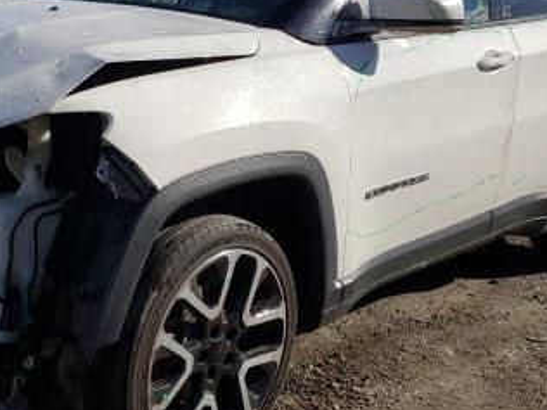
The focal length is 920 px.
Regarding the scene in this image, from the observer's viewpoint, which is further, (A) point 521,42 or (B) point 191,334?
(A) point 521,42

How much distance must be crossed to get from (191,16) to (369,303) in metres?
1.90

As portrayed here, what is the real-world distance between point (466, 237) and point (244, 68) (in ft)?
5.31

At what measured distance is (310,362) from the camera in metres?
3.85

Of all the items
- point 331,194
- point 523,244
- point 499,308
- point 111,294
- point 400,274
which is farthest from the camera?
point 523,244

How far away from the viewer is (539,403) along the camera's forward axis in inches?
145

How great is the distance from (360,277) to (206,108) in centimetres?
107

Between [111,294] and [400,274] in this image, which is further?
[400,274]

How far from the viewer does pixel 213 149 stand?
8.90 feet

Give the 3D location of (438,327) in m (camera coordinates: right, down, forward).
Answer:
(0.75, 0.56, 4.34)

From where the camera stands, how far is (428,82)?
3544mm

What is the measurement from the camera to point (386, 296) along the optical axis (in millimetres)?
4665

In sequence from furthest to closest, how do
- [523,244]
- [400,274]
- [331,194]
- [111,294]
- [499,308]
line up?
[523,244], [499,308], [400,274], [331,194], [111,294]

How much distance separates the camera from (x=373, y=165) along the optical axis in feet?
10.9

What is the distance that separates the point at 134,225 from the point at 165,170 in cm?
18

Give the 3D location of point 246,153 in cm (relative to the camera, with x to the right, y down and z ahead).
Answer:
(-8, -16, 281)

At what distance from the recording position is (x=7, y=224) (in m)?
2.49

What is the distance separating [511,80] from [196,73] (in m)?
1.85

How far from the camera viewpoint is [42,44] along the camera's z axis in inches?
101

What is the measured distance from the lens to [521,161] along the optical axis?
4.31 metres

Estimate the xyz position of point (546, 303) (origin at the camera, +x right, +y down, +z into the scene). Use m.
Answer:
(1.34, 0.48, 4.74)

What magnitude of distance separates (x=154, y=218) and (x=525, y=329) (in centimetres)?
242
